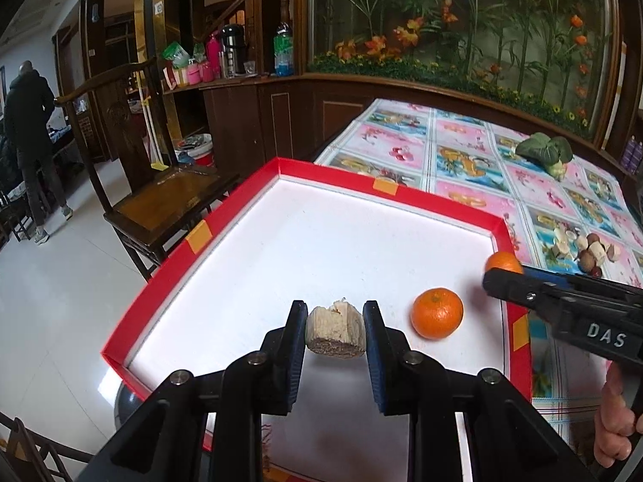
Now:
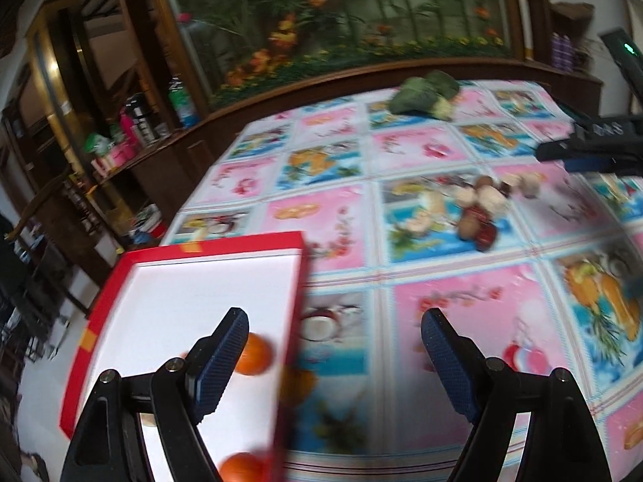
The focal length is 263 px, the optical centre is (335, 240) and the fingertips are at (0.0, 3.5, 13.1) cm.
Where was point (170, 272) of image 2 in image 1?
[334, 200]
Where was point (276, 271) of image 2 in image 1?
[472, 244]
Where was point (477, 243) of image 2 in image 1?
[592, 274]
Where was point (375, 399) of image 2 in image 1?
[554, 358]
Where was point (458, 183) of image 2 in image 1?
[574, 231]
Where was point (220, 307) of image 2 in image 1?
[425, 257]
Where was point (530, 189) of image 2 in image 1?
[611, 255]
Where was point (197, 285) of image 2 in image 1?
[385, 227]
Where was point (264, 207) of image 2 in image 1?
[433, 183]
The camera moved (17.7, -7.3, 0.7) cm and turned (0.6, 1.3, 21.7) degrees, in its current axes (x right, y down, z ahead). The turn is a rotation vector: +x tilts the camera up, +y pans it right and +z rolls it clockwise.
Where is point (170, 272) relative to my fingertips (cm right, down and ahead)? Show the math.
In image 1: (334, 200)
Lens distortion: too large to triangulate
Depth ≈ 26.3 cm
Right of the camera ≈ -19.4 cm
Down from the camera ≈ 3.8 cm
Offset = (right, down, depth) - fingertips = (-19.4, 3.8, 26.3) - (0.0, 3.5, 13.1) = (-19.4, 0.3, 13.2) cm
Between the fingers? no
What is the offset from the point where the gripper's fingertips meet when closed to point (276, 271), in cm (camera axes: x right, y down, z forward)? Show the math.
In image 1: (472, 244)
Lens distortion: too large to triangulate
Depth ≈ 23.5 cm
Right of the camera = (x - centre x) · depth / focal length = (276 - 335) · 23.5 / 263 = -5.3 cm
Down from the camera = (y - centre y) · depth / focal length = (271 - 240) · 23.5 / 263 = 2.8 cm
Offset = (right, down, depth) - fingertips = (-5.3, 2.8, 23.5) - (0.0, 3.5, 13.1) = (-5.3, -0.7, 10.4) cm
Between the fingers? no
